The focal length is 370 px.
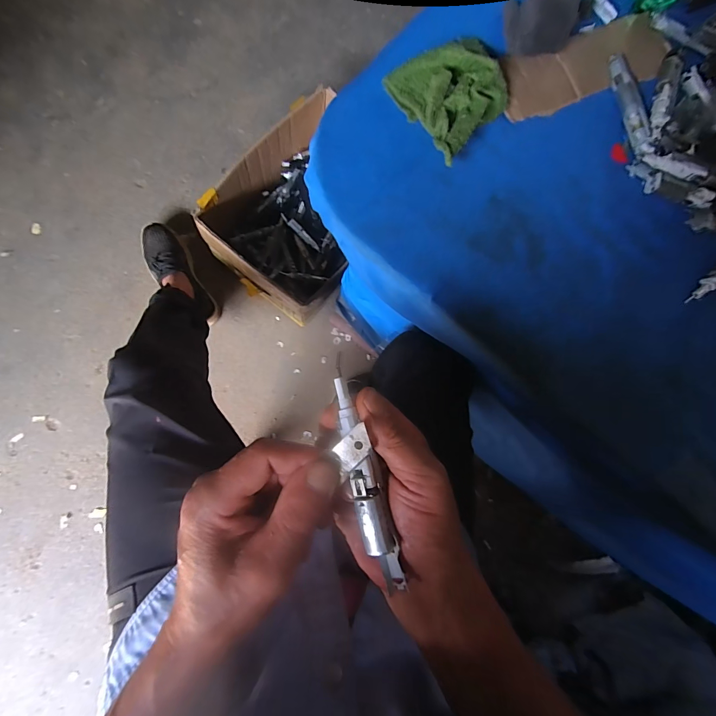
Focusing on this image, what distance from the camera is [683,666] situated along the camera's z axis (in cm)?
70.4

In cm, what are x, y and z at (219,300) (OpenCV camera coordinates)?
(-34.7, -14.4, 92.1)

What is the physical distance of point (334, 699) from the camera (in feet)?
0.842

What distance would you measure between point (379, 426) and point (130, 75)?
120.7 cm

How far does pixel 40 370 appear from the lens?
0.834 meters

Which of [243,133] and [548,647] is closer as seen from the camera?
[548,647]

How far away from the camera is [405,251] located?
0.328 meters

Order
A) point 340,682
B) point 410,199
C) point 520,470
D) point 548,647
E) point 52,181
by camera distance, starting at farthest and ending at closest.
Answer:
point 52,181, point 548,647, point 520,470, point 410,199, point 340,682

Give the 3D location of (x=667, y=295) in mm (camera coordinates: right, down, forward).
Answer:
(309, -62, 366)

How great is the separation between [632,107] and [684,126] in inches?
2.35

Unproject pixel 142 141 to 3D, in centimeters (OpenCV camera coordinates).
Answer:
(-54.5, -54.7, 92.8)

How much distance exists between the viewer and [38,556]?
788 millimetres

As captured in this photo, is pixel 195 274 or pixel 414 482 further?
pixel 195 274

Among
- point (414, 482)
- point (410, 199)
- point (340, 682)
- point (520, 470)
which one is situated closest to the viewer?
point (414, 482)

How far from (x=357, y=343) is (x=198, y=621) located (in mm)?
788

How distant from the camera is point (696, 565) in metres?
0.431

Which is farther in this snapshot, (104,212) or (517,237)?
(104,212)

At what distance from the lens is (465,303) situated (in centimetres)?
33.2

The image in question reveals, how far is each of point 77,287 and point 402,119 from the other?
0.882 m

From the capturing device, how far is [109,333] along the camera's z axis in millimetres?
870

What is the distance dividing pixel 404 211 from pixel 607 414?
27.1 cm

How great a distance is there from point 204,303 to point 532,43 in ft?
2.474

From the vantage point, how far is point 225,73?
0.986m
